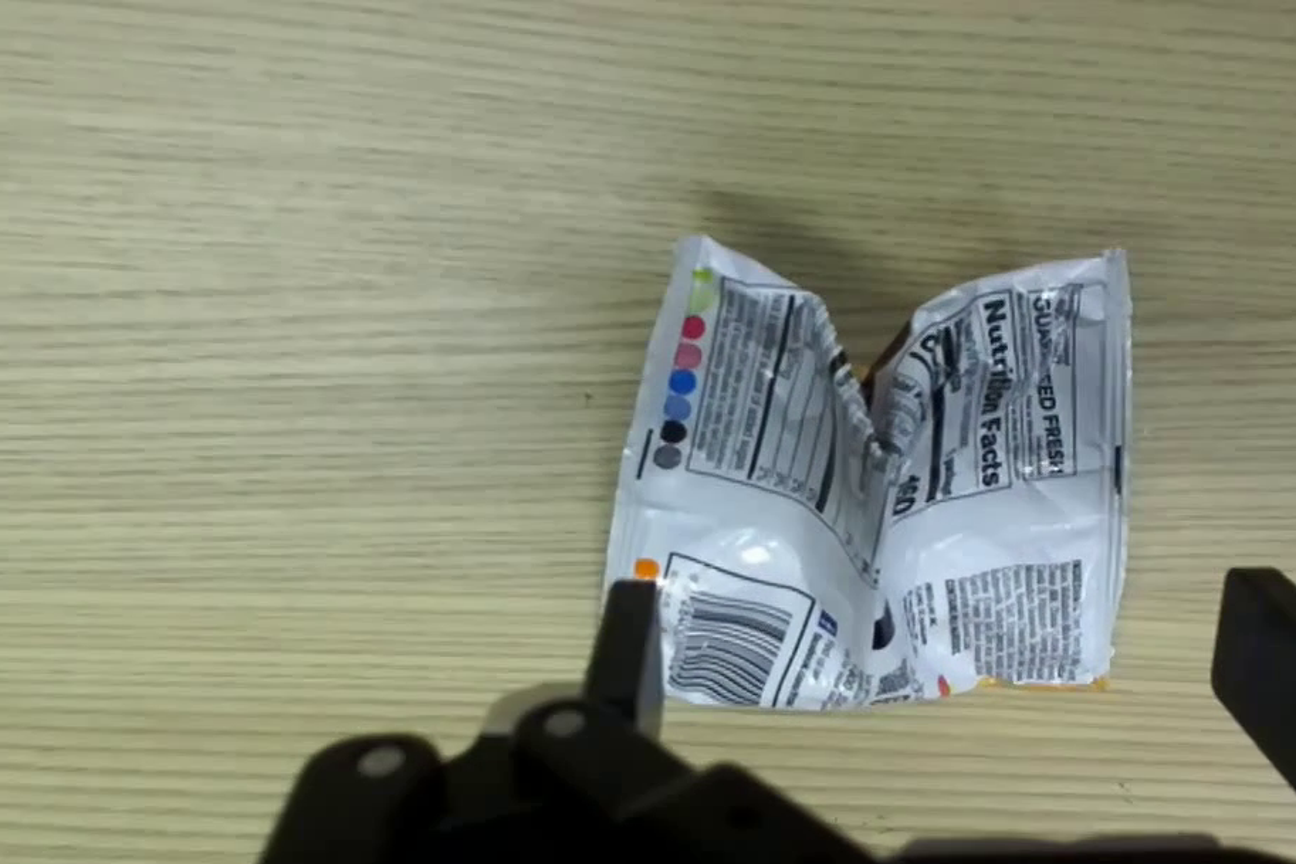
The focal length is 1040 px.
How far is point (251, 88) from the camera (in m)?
0.215
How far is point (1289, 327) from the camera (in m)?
0.245
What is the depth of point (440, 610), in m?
0.262
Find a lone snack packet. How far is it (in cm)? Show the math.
Position in the image: (757, 541)
Edges: (623, 468), (1125, 486)
Size in pixels = √((1125 - 623)² + (486 - 468)²) = 502 px
Real size ≈ 11.1 cm
Depth = focal length · real size / size in pixels = 1040 · 11.1 / 502 = 23.0 cm
